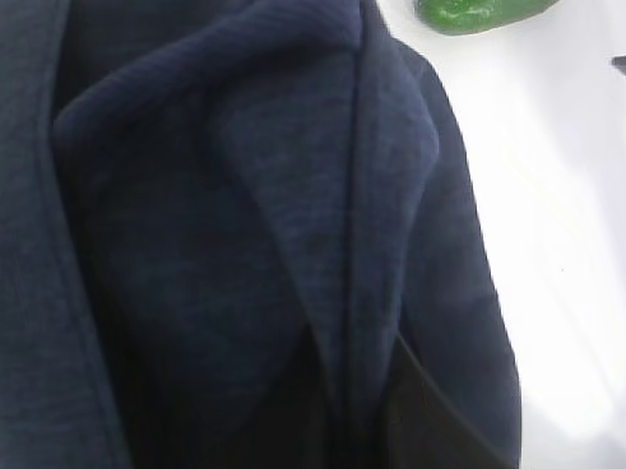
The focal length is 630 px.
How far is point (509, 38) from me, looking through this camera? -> ~52.7 cm
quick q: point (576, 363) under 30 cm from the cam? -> no
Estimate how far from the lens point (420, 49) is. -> ~47.5 cm
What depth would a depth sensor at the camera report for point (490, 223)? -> ~50.6 cm
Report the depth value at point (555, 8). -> ~55.9 cm
